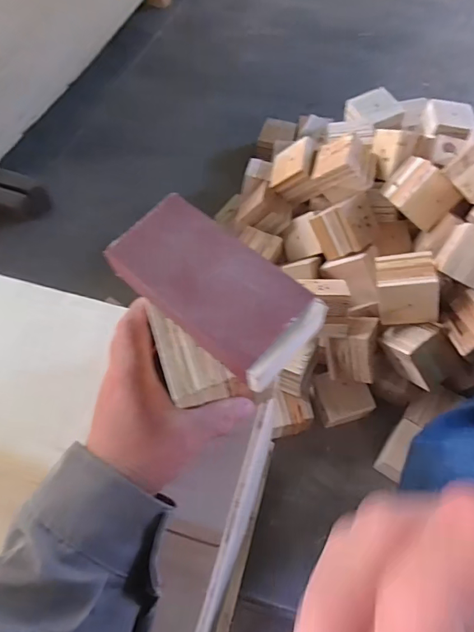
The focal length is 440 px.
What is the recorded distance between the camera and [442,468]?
0.474 m

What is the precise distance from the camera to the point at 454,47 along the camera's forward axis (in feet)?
5.180

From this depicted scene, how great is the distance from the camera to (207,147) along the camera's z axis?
1.556 metres

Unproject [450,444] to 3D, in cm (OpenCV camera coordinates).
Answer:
(26.3, 15.7, 53.9)

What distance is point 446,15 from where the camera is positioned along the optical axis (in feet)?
5.473

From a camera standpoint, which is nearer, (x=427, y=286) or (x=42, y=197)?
(x=427, y=286)

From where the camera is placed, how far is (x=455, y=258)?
71.9 cm

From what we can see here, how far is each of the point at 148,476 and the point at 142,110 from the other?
1.469 metres

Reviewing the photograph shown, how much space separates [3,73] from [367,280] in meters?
1.105

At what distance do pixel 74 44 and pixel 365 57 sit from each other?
950 mm

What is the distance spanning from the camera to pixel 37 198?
4.192 feet

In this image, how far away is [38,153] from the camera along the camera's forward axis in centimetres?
135.9

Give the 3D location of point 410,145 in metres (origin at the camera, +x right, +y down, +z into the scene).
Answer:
(0.334, -0.328, 0.845)

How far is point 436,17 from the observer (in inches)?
65.06

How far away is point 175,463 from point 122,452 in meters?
0.037

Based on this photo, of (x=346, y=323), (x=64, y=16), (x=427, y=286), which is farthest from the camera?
(x=64, y=16)

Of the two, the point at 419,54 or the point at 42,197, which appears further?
the point at 419,54

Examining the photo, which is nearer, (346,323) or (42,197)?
(346,323)

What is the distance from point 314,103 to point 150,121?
0.556 meters

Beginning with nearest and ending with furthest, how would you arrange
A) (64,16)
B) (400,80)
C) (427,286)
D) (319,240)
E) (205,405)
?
(205,405) → (427,286) → (319,240) → (64,16) → (400,80)

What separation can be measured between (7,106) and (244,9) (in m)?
0.988

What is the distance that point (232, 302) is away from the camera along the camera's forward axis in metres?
0.289

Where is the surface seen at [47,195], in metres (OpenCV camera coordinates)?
(-0.574, -0.366, 1.328)
